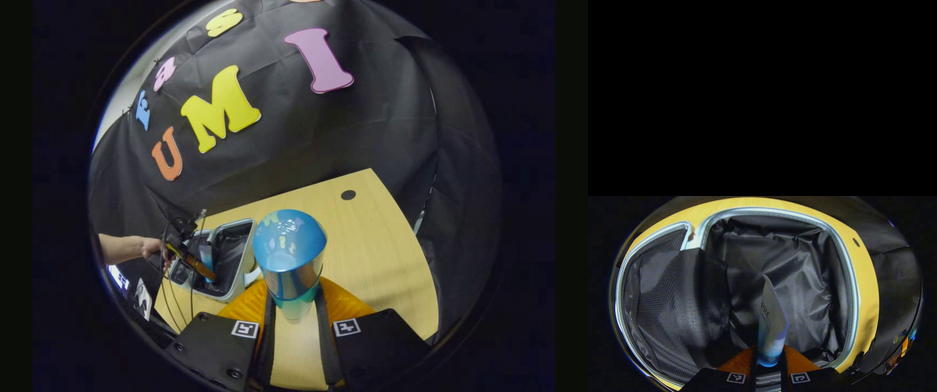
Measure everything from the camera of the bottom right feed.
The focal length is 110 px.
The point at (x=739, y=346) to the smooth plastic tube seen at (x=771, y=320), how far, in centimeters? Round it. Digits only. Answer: 10
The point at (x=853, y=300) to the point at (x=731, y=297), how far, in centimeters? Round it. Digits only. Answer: 20
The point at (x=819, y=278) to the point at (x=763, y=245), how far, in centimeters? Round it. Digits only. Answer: 13
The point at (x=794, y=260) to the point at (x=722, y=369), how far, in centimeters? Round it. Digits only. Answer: 21
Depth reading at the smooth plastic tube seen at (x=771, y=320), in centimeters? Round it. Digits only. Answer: 9
